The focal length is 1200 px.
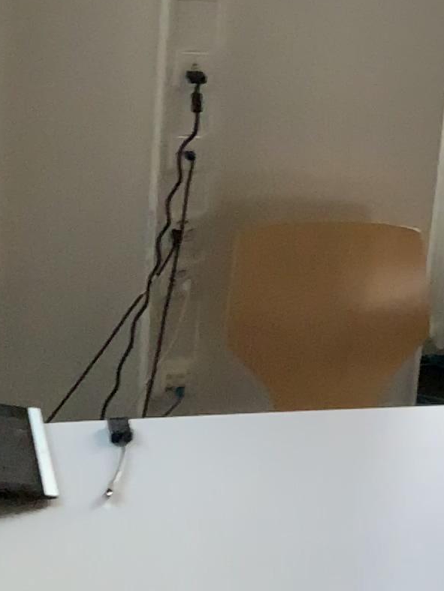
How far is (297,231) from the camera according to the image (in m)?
2.49

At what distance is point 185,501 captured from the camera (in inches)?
63.4

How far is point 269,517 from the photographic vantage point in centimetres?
159

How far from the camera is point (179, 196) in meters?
2.50

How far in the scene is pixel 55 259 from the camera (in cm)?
256

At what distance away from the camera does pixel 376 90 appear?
2.56 m

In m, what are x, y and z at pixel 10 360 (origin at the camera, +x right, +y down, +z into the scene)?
(-0.45, 0.14, 2.63)

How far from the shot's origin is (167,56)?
94.4 inches

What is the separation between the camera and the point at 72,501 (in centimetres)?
160

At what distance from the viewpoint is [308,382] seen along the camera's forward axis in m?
2.42
